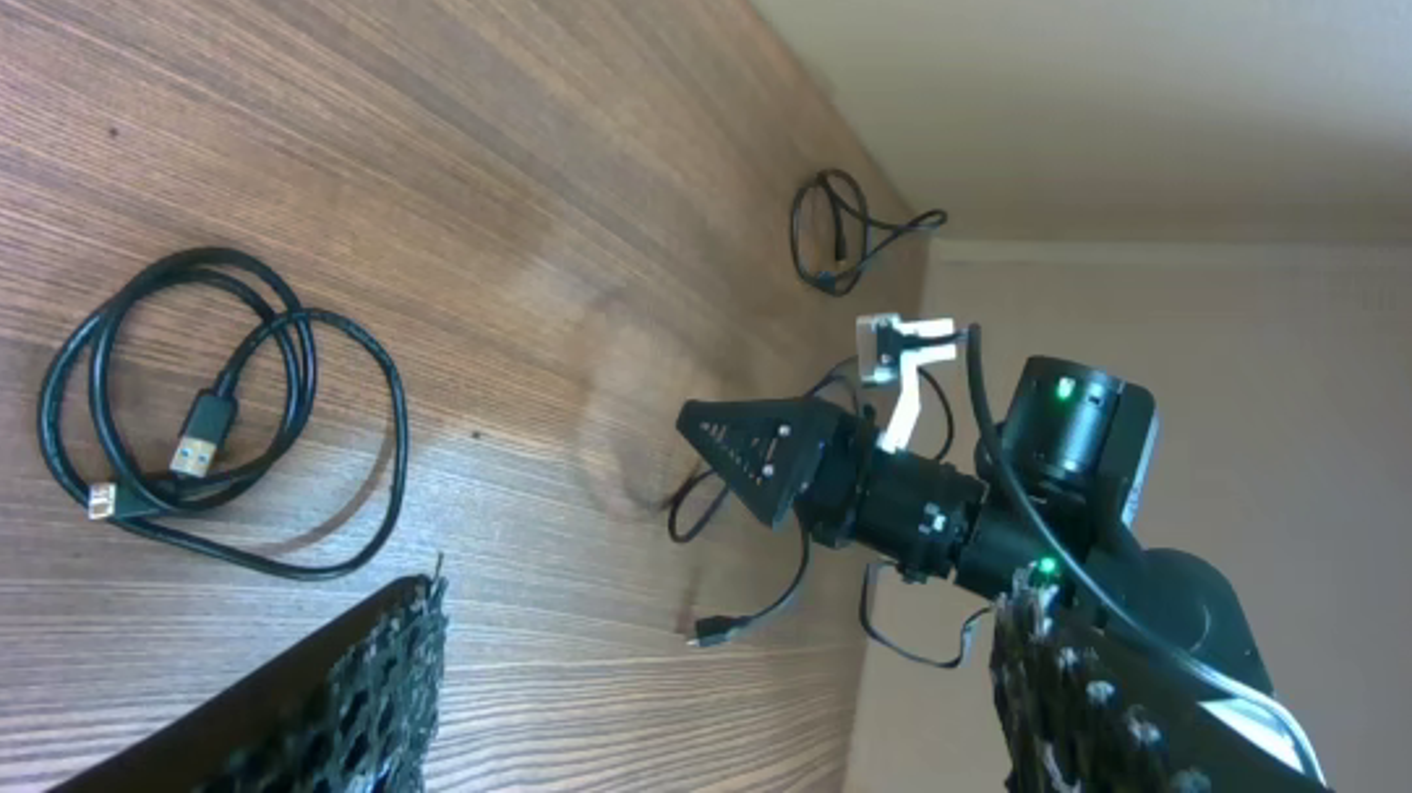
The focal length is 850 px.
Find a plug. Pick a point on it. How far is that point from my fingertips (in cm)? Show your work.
Where the fingertips would meet: at (723, 625), depth ≈ 9.5 cm
Plug: at (212, 413), depth ≈ 31.8 cm
Forward = object depth - fingertip depth = 31.8 - 9.5 = 22.3 cm
Right of the fingertips ≈ -19.6 cm
Down from the fingertips ≈ -0.1 cm
Distance = sqrt(forward^2 + right^2 + down^2) = sqrt(22.3^2 + (-19.6)^2 + (-0.1)^2) = 29.7 cm
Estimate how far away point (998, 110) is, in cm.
74.9
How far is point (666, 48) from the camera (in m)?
0.585
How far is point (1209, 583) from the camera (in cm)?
36.4
